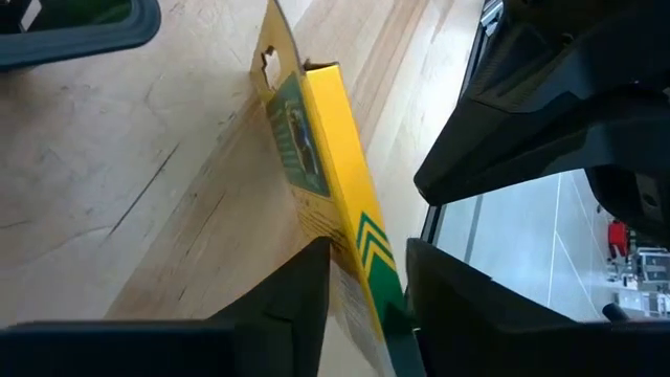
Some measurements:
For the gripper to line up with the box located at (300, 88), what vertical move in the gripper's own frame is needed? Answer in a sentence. Offset is 5 cm up.
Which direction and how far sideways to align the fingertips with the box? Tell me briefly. Something like 2 cm to the left.
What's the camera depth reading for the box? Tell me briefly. About 9 cm from the camera.
